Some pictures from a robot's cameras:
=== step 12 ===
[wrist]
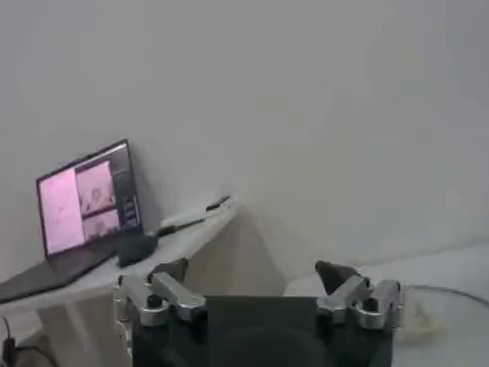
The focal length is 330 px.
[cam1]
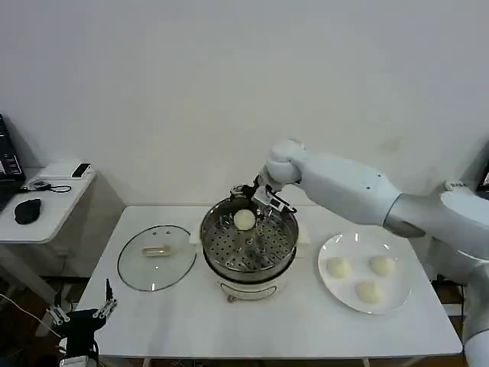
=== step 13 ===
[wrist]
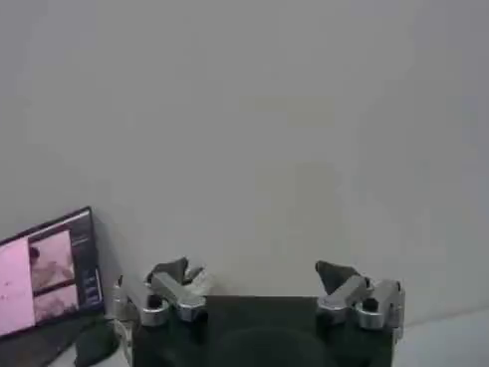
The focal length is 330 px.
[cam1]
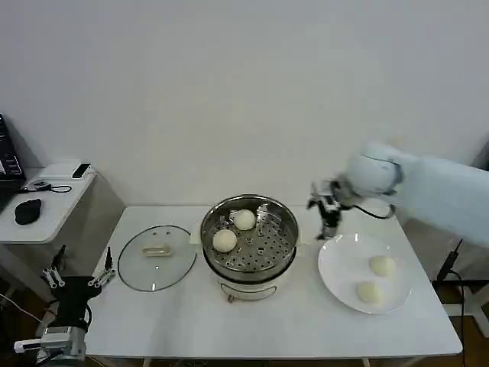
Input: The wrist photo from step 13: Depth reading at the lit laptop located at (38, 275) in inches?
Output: 31.9
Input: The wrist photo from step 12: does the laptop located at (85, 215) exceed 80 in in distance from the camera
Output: No.
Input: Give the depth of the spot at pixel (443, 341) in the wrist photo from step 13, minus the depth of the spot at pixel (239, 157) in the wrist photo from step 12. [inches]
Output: -8.0
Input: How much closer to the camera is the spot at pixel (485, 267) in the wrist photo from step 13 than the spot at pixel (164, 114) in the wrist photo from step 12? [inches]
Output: 8.1
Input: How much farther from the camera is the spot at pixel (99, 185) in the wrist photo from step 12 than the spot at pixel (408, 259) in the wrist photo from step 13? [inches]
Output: 9.7
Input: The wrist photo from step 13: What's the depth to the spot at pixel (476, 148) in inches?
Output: 23.8
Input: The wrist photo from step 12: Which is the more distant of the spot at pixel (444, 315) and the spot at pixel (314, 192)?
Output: spot at pixel (314, 192)
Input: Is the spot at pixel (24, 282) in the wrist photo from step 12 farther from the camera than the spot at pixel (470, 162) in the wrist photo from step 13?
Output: Yes.
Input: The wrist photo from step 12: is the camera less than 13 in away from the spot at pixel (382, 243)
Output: No.
